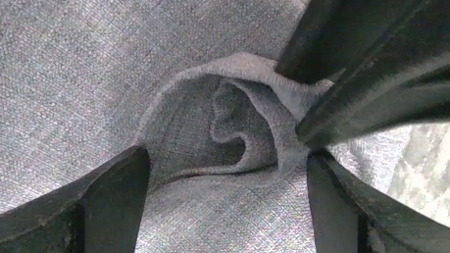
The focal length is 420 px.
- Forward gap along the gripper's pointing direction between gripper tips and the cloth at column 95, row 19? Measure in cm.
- I'd say 2.0 cm.
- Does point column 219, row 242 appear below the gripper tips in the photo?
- Yes.
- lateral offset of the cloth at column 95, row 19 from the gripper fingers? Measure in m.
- I'd say 0.039 m to the left.
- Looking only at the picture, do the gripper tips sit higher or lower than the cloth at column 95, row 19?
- In the picture, the gripper tips appear lower than the cloth at column 95, row 19.
